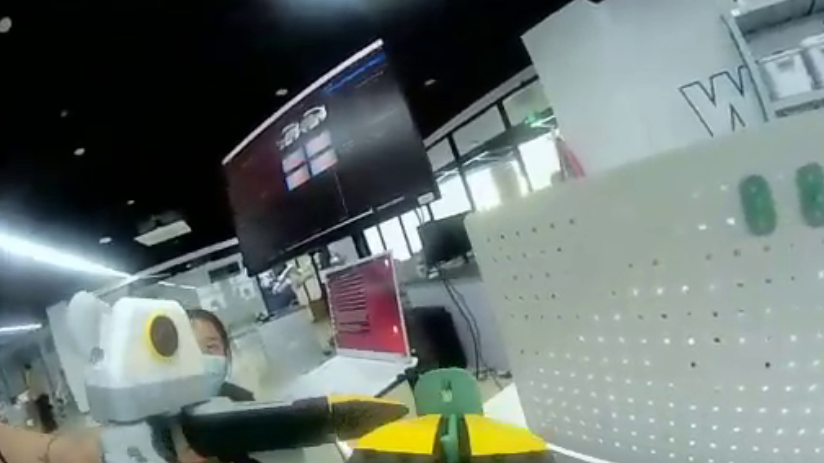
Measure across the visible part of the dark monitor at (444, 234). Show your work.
Physical size ≈ 38.5 cm
Edges: (441, 218), (451, 260)
Size in pixels = √((451 - 441)² + (260 - 218)²) = 43 px
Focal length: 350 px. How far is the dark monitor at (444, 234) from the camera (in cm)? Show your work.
Depth = focal length × physical size / size in pixels = 350 × 38.5 / 43 = 313.4 cm
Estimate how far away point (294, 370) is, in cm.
389.4
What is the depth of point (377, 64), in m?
0.598
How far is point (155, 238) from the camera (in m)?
4.255
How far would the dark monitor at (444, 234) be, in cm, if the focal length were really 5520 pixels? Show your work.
Depth = focal length × physical size / size in pixels = 5520 × 38.5 / 43 = 4942.3 cm
